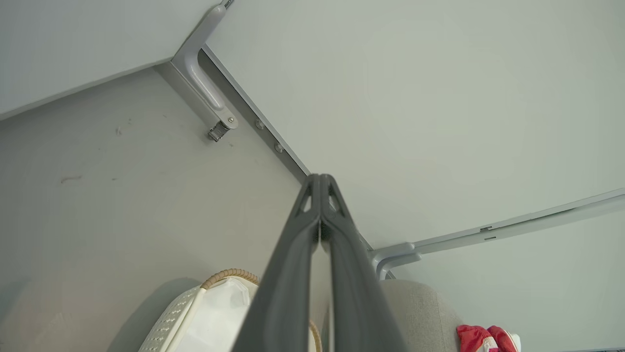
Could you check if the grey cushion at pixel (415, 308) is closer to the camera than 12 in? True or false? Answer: false
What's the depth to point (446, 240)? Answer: 31.5 in
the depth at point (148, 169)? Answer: 17.5 in
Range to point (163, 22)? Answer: 13.7 in
